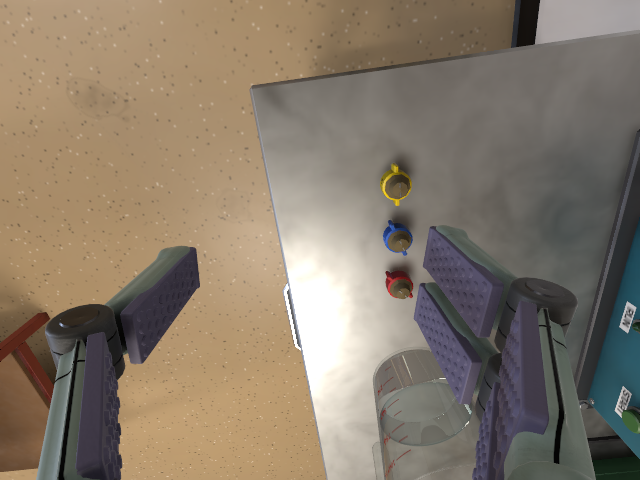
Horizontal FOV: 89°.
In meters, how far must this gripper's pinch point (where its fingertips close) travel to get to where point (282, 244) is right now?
0.211

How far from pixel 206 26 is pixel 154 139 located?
1.345 ft

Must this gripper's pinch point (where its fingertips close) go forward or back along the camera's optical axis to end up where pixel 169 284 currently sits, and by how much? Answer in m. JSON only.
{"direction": "back", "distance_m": 0.019}

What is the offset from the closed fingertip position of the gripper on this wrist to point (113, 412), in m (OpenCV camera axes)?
(-0.042, 0.021, -0.057)

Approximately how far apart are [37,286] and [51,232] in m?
0.285

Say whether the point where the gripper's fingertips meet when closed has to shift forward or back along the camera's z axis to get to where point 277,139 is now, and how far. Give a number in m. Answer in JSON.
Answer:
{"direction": "forward", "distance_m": 0.166}

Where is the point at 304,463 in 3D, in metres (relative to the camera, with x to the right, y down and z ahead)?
(-0.090, 1.300, 1.899)

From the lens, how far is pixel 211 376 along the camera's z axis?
5.290ft

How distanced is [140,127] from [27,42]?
1.282 feet

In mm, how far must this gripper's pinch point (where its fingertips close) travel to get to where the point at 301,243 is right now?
209

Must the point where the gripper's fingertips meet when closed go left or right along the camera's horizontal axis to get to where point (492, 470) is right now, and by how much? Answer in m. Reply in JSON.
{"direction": "right", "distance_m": 0.039}

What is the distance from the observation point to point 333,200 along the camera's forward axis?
12.57 inches

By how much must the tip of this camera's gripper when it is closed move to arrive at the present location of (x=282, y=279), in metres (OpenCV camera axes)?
(-0.156, 0.152, 1.264)

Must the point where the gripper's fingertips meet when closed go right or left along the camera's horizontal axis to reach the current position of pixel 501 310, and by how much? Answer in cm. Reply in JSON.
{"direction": "right", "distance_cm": 5.7}

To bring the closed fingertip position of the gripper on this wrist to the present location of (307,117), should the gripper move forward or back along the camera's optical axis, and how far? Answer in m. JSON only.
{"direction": "forward", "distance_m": 0.158}

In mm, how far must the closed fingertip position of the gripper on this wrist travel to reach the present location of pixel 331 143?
198

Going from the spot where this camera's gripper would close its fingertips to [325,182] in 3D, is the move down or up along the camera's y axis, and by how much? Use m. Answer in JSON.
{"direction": "up", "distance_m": 0.072}

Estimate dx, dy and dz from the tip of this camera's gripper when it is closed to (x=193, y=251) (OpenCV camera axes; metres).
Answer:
(-0.047, -0.012, 0.002)

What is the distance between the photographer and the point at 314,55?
41.56 inches

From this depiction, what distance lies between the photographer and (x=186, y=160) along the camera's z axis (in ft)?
3.887
